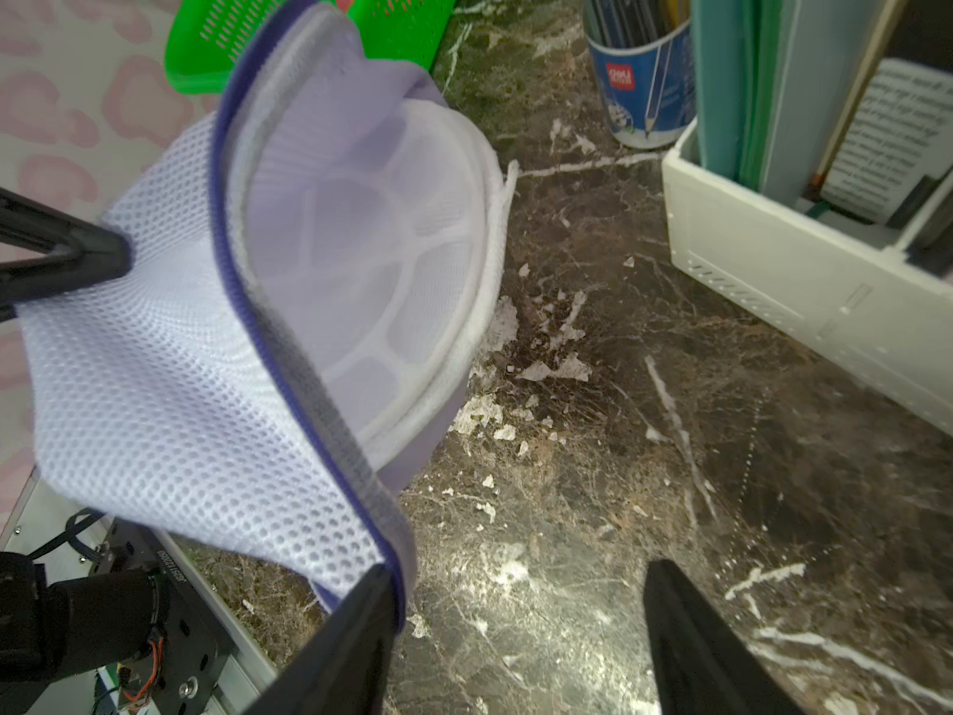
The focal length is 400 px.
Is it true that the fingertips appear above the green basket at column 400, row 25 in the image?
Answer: No.
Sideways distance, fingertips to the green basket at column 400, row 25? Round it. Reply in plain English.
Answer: To be in line with the green basket at column 400, row 25, the fingertips should slide 9 cm to the left.
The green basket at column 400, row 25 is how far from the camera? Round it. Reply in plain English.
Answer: The camera sees the green basket at column 400, row 25 at a depth of 31 cm.
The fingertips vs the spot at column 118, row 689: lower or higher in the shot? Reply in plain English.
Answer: In the shot, the fingertips appear higher than the spot at column 118, row 689.
